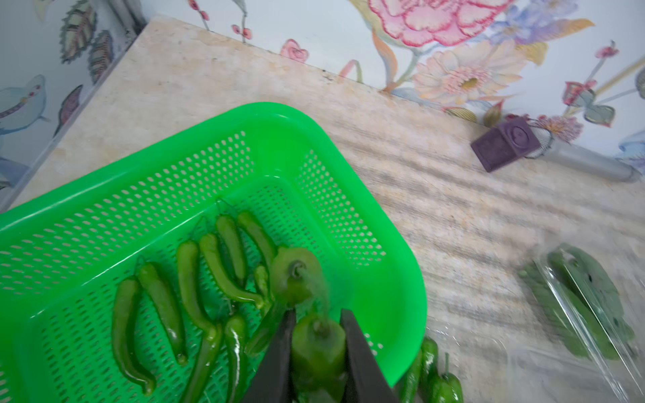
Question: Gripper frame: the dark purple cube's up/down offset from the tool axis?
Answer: Up 0.3 inches.

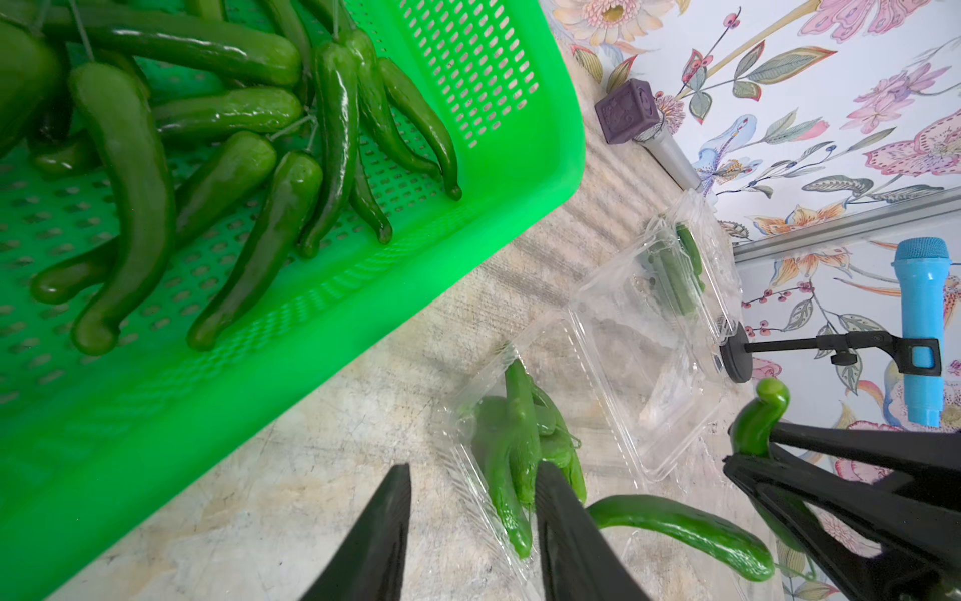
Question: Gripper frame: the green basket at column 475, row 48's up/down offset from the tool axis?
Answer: Up 4.9 inches.

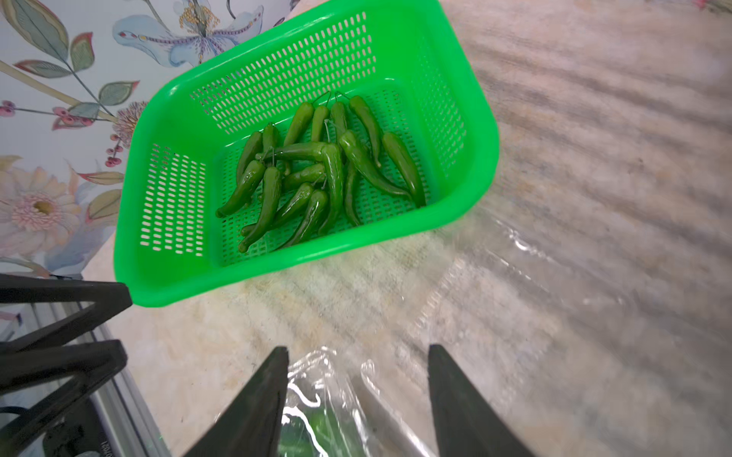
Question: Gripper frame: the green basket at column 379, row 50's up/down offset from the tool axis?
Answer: Up 4.7 inches.

